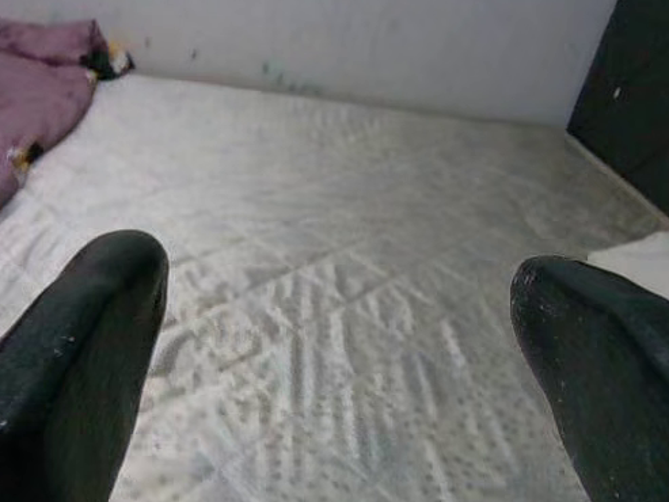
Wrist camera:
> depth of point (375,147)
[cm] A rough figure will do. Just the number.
123
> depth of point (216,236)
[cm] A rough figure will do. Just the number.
82
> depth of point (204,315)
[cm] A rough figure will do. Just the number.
67
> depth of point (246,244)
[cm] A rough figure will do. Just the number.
82
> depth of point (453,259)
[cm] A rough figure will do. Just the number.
89
